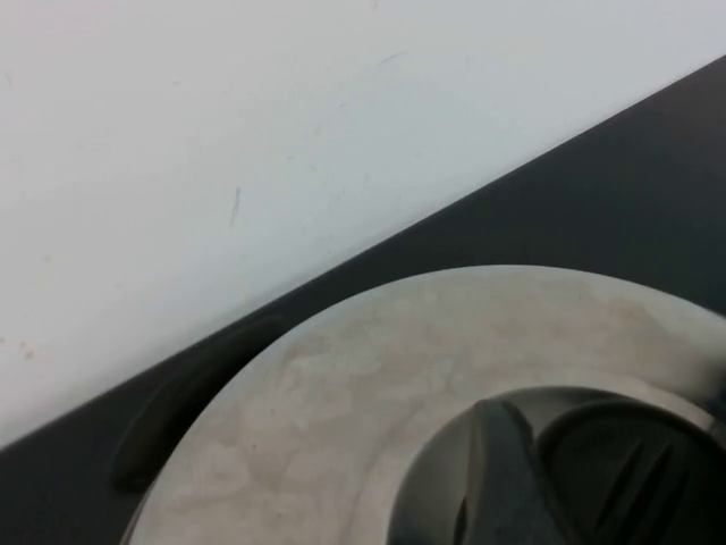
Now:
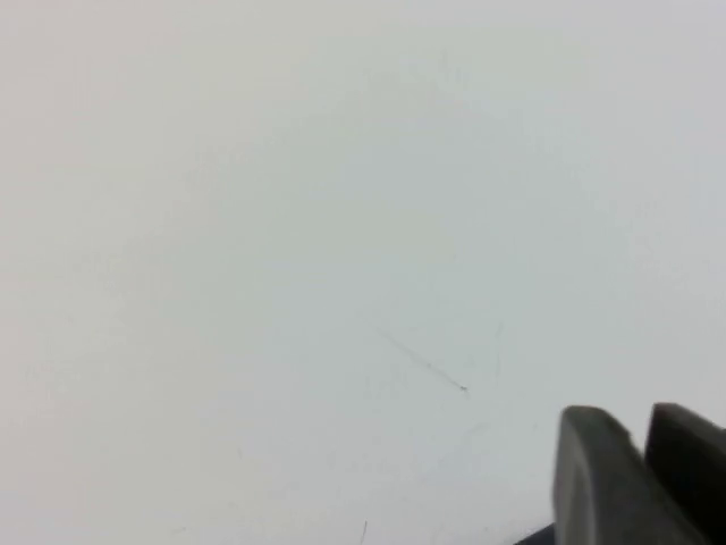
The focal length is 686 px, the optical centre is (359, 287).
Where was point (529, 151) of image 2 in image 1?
out of view
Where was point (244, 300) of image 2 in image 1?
out of view
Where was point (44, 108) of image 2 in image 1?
out of view
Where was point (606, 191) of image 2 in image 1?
out of view
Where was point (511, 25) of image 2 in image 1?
out of view
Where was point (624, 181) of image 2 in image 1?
out of view
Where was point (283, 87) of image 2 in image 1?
out of view
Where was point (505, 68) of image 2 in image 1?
out of view
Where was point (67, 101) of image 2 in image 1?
out of view
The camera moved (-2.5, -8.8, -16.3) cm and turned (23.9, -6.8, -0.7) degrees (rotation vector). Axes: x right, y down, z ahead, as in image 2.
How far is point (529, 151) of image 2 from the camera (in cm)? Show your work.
In image 1: out of view, so can't triangulate
Depth ≈ 56.1 cm
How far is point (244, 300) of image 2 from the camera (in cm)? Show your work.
In image 1: out of view, so can't triangulate
Depth ≈ 51.9 cm
